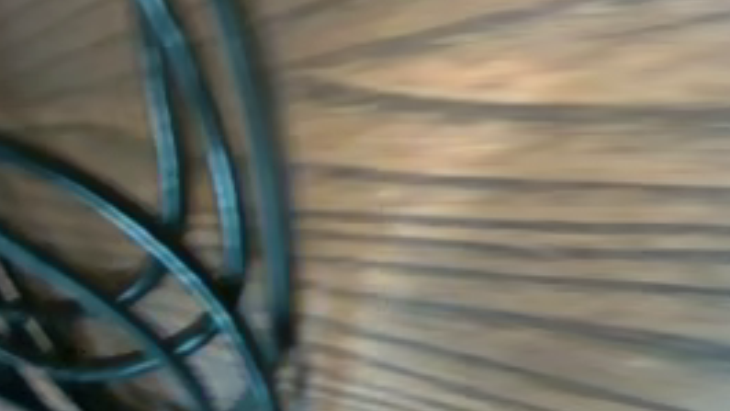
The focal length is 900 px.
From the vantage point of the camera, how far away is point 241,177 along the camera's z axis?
0.165 m

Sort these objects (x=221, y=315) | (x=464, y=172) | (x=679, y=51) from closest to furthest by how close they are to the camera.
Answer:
(x=679, y=51) < (x=464, y=172) < (x=221, y=315)

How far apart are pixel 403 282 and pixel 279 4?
47 millimetres

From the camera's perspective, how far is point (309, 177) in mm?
152

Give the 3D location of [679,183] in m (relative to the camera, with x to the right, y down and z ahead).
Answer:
(0.037, -0.003, 0.103)

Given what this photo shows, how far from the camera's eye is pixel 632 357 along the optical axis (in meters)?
0.117

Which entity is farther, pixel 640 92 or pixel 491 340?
pixel 491 340

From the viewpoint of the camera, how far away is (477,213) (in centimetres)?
12.8

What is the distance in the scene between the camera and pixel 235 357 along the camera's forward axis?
0.188 meters

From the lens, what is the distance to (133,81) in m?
0.178

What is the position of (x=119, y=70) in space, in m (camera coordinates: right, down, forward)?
(-0.047, -0.026, 0.181)

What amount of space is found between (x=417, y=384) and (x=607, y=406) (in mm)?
38

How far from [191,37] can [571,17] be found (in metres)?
0.077

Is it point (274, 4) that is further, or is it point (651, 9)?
point (274, 4)

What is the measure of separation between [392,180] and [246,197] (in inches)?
1.51

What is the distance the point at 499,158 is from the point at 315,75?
0.036 metres

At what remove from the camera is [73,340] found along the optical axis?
234mm

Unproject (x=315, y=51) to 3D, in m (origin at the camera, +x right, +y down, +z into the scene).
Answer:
(-0.007, -0.023, 0.140)

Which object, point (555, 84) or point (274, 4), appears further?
point (274, 4)

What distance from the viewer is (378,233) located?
0.473 feet

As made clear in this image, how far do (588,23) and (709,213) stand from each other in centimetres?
2.7

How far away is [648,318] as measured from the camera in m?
0.113

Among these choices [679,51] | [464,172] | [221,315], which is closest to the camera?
[679,51]
